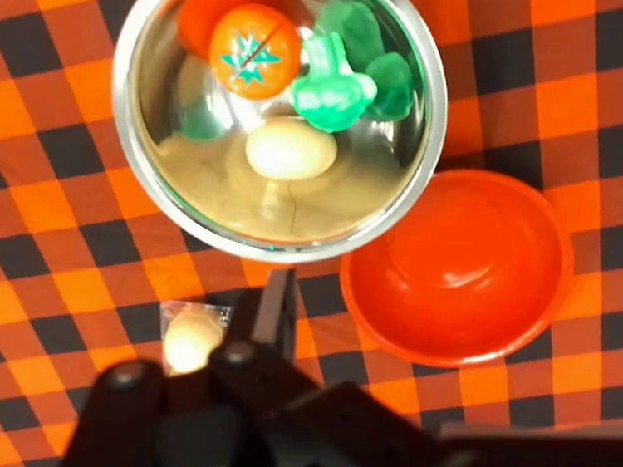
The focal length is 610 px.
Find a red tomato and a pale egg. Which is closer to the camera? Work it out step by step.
Red tomato: at (255, 55), depth ≈ 37.0 cm
Pale egg: at (291, 150), depth ≈ 41.6 cm
Depths: 37.0 < 41.6
Closer to the camera: red tomato
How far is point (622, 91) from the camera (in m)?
0.42
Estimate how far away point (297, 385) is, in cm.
10.6
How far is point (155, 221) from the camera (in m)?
0.48
